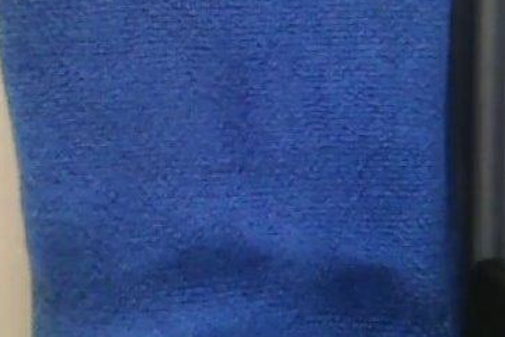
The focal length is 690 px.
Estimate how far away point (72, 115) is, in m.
0.123
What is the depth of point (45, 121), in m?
0.124
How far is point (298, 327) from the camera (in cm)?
12.7
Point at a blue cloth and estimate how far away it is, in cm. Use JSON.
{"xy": [222, 16], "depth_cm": 12.0}
